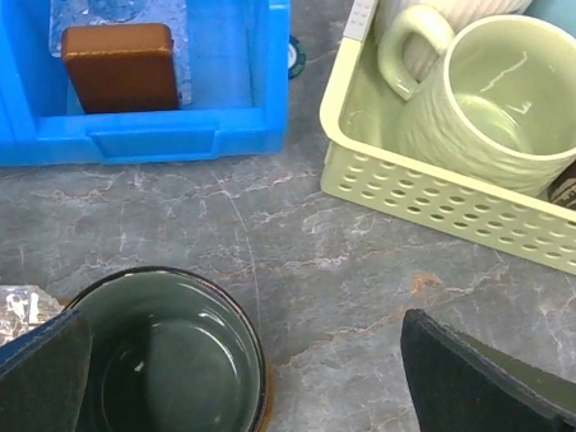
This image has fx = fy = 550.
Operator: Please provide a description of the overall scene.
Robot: A grey, marble-patterned surface holds a bright blue container with a brown block inside and a pale yellow-green perforated basket containing a light green mug and other items. A dark green, cup-like vessel stands at the lower left beside a crinkled, shiny item. Two dark gripper fingers extend into view from the lower corners.
Operator: I need to center on the brown block at pixel 120,65. Shift left or right?
Robot: left
Operator: How far apart sideways are the gripper tips and the dark green mug at pixel 165,377, and in what direction? [cm]
Robot: left 4.5
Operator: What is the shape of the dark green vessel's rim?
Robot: The rim of the dark green vessel is round.
Operator: How much more must the gripper move forward for its fingers to be level with the dark green mug at pixel 165,377? [cm] Digits only.
Robot: 5.6
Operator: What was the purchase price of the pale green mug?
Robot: The photo cannot show that.
